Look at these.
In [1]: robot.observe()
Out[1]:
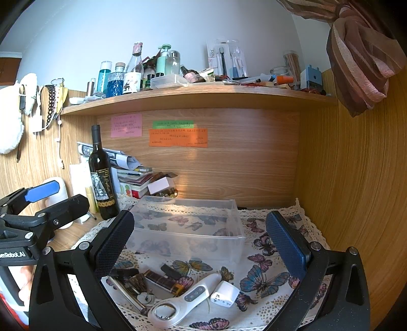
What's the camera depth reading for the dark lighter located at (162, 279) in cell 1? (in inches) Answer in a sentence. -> It's 8.7 inches away.
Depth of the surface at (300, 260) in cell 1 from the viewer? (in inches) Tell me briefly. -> Maybe 2.1 inches.
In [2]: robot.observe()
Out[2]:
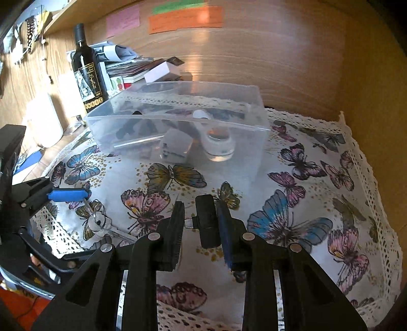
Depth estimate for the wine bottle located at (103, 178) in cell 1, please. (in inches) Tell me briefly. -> 15.1 inches or so.
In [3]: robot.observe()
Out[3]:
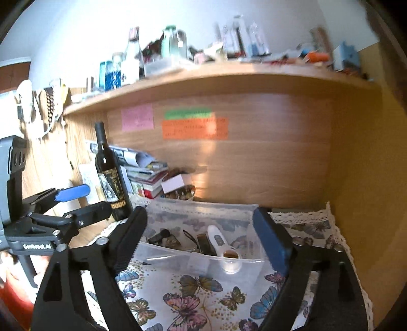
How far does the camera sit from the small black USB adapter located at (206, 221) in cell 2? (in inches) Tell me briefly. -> About 4.5 inches from the camera.
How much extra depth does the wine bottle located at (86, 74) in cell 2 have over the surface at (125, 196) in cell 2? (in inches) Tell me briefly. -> Roughly 2.9 inches.
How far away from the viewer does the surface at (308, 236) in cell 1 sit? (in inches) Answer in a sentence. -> I'd estimate 12.4 inches.
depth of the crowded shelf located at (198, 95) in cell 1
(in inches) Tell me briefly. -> About 11.5 inches from the camera.
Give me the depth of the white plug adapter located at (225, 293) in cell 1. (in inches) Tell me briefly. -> Approximately 6.9 inches.
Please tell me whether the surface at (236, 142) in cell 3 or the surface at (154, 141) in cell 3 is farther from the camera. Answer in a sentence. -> The surface at (154, 141) in cell 3 is the more distant one.
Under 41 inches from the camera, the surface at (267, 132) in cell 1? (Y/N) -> Y.
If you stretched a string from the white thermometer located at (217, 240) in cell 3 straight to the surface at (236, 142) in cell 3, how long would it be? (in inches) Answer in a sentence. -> I get 10.1 inches.
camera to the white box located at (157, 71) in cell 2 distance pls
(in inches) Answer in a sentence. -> The camera is 12.5 inches from the white box located at (157, 71) in cell 2.
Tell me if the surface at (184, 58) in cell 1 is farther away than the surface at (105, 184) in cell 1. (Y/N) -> Y.
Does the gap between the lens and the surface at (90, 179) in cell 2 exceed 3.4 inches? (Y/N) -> Y.
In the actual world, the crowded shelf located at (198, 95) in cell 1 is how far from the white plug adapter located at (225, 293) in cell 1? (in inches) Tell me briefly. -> Looks like 14.0 inches.
